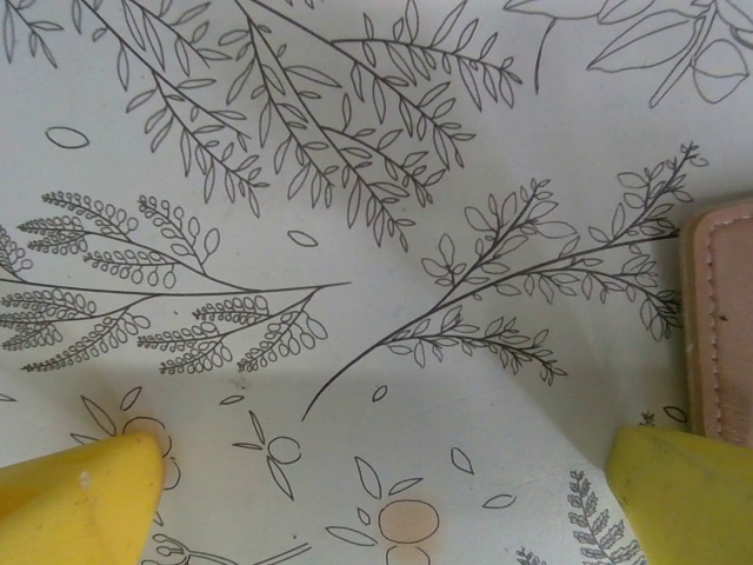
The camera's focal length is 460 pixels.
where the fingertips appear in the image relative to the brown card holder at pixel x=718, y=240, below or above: Below
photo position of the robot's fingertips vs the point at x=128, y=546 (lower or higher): Higher
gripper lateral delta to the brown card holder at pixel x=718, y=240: Right by 2.3 in
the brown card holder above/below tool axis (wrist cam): Up by 1.7 in
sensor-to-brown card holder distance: 3.2 in
